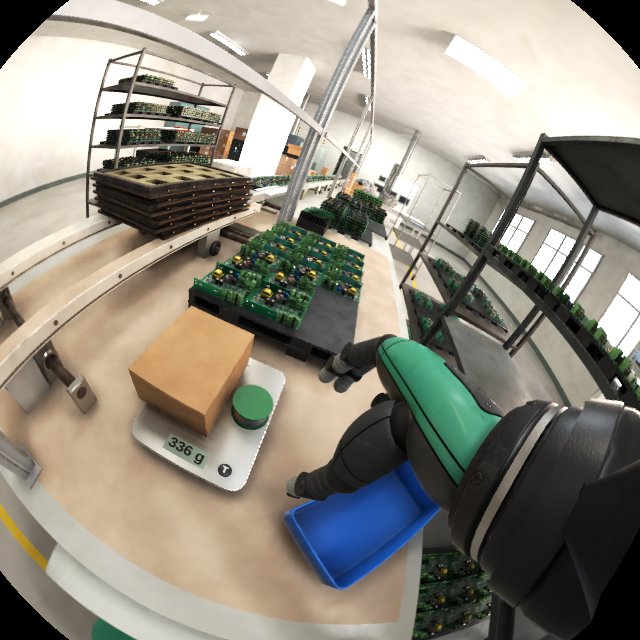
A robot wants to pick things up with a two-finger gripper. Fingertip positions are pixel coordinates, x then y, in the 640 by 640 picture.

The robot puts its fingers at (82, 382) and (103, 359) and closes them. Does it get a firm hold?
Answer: No

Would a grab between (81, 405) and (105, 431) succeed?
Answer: No

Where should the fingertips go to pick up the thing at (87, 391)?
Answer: [[65, 414], [100, 378]]

